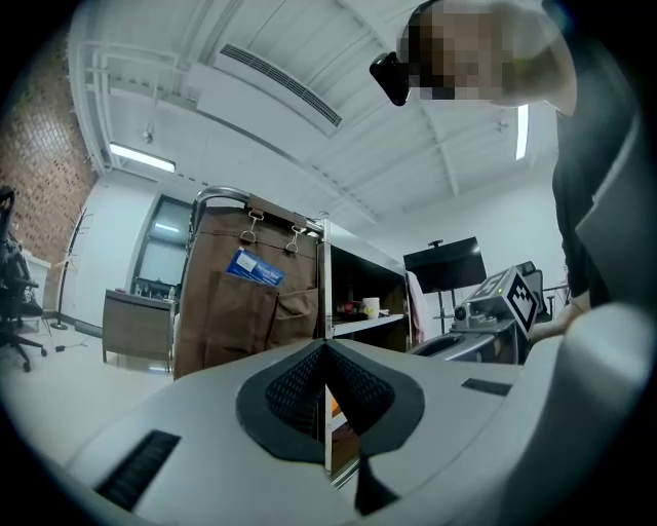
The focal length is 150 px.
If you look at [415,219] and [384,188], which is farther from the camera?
[415,219]

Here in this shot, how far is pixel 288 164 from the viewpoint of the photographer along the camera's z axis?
2.081m

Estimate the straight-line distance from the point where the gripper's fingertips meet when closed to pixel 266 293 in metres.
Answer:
0.182

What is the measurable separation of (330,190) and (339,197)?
0.300 metres

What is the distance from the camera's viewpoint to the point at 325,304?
1.234ft

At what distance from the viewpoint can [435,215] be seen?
10.341ft

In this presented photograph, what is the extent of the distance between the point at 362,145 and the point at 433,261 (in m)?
2.317

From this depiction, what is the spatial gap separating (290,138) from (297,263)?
181.4cm

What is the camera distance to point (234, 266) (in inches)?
9.90

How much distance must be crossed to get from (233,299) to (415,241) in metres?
3.843

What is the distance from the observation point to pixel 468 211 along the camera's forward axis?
2.643 m

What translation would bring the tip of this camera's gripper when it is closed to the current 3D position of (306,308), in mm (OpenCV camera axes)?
(-51, 41, 191)

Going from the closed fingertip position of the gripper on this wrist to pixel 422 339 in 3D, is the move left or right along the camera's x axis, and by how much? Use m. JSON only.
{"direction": "right", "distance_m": 0.663}

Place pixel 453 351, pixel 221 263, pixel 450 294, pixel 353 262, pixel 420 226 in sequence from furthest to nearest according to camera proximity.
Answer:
pixel 420 226, pixel 450 294, pixel 353 262, pixel 221 263, pixel 453 351

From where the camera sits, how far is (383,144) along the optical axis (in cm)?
194.2

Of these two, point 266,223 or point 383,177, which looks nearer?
point 266,223

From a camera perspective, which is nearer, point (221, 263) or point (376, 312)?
point (221, 263)

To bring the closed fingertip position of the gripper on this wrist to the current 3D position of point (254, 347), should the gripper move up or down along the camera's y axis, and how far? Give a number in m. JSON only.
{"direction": "down", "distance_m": 0.103}

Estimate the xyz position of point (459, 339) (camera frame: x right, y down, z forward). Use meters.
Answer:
(0.158, 0.094, 0.142)

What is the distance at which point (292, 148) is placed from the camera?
1603 millimetres

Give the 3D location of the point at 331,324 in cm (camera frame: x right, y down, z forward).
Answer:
(0.8, 15.9, 37.9)

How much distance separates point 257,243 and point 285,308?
149mm

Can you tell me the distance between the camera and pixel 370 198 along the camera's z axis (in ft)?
10.589

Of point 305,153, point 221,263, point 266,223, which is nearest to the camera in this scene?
point 221,263

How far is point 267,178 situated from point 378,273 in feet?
8.033

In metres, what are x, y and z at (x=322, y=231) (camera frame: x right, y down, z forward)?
(-0.014, -0.086, 0.436)

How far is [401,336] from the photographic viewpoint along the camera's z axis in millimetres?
867
